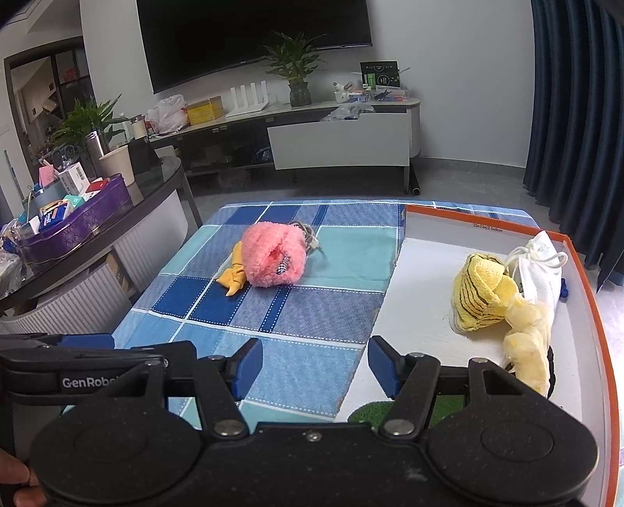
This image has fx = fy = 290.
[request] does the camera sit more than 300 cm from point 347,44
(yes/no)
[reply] no
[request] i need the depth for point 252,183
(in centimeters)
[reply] It's 162.2 cm away.
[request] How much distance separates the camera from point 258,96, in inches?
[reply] Around 55.2 in.
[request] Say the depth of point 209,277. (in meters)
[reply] That's 0.375 m.
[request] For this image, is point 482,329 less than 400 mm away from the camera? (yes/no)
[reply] yes
